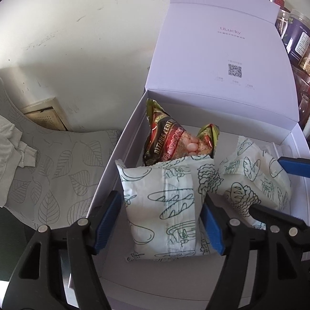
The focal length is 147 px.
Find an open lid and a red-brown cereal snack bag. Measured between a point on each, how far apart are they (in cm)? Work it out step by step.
Open lid: at (224, 59), depth ≈ 15.2 cm
Red-brown cereal snack bag: at (173, 141), depth ≈ 12.8 cm
Offset in the image plane ≈ 13.5 cm
Depth offset = 15.2 − 12.8 = 2.4 cm
Distance = √(offset in the image plane² + depth offset²) = √(13.5² + 2.4²) = 13.7 cm
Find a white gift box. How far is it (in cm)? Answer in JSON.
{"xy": [116, 155], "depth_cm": 12.4}
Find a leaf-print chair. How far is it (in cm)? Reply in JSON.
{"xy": [69, 172], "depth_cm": 49.3}
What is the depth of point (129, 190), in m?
0.102
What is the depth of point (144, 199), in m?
0.098
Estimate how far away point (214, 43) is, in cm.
15.5
